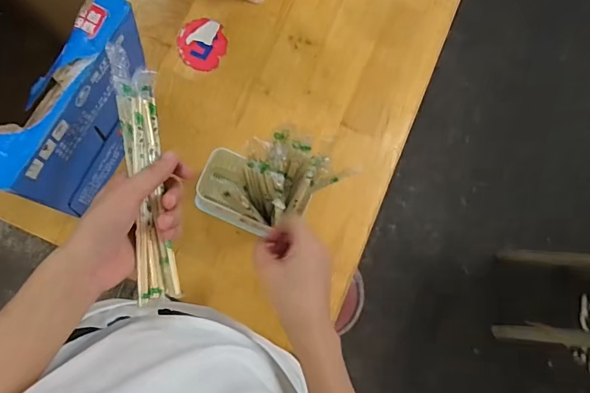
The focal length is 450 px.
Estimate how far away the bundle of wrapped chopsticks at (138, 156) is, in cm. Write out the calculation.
Edges: (119, 40), (152, 300)
True size ~ 25.4 cm
Size in pixels = sqrt((152 - 119)**2 + (300 - 40)**2) = 262 px
Distance = focal length * true size / size in pixels = 450 * 25.4 / 262 = 43.6 cm
